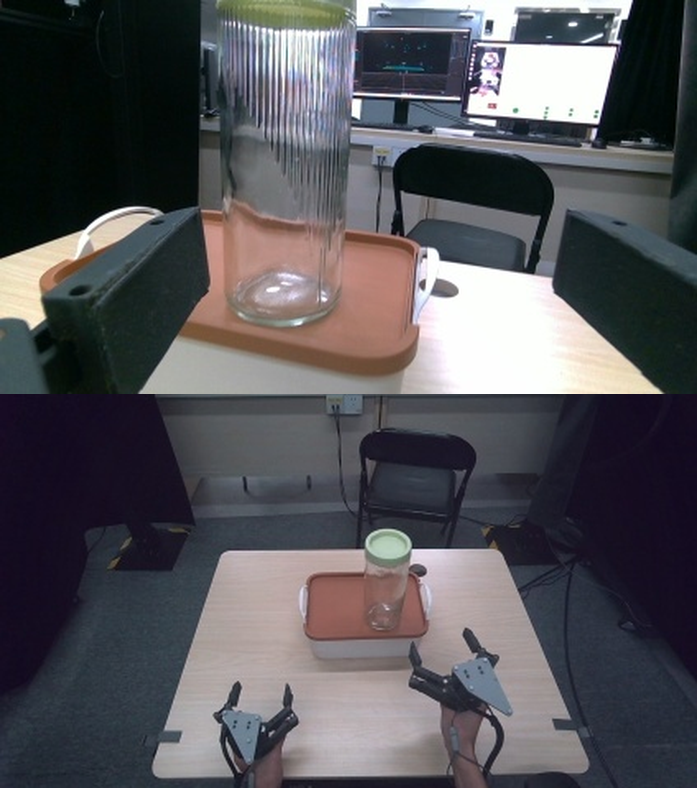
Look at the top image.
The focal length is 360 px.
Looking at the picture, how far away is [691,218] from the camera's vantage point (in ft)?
3.417

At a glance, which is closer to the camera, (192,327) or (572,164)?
(192,327)

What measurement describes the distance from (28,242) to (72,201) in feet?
0.679

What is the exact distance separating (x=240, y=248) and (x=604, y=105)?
1.801 metres

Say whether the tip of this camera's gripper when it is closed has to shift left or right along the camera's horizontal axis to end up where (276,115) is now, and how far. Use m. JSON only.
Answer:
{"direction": "left", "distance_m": 0.045}

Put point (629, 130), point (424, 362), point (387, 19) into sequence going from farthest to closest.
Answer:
1. point (387, 19)
2. point (629, 130)
3. point (424, 362)

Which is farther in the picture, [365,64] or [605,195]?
[365,64]

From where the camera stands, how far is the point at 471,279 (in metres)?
0.481

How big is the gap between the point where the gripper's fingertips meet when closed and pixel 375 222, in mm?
1528

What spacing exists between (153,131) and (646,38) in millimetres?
2236

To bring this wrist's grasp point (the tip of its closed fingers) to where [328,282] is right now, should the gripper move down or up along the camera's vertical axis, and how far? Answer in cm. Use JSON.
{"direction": "down", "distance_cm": 4.8}

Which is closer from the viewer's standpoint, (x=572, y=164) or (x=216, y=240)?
(x=216, y=240)

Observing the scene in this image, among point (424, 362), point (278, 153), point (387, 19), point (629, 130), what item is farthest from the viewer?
point (387, 19)

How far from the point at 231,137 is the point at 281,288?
0.091 meters

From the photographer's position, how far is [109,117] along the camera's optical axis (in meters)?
1.474

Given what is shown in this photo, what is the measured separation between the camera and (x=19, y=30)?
3.837 ft

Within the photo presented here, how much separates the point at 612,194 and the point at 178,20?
5.862ft

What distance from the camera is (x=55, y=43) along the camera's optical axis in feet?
4.175

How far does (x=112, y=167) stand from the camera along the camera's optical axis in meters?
1.539

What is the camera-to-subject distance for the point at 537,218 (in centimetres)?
142.8

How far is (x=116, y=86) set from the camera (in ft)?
4.577

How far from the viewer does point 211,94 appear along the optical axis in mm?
1890

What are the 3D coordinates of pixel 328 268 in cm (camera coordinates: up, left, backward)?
(-4.4, 1.2, -22.1)

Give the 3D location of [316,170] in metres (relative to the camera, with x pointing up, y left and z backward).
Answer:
(0.015, 0.017, -0.197)

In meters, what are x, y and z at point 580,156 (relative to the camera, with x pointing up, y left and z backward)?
(0.153, -0.898, -1.366)

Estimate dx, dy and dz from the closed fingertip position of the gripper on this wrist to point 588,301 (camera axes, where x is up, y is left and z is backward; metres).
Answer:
(-0.018, -0.049, 0.028)

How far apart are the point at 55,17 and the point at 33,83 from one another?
0.254 metres
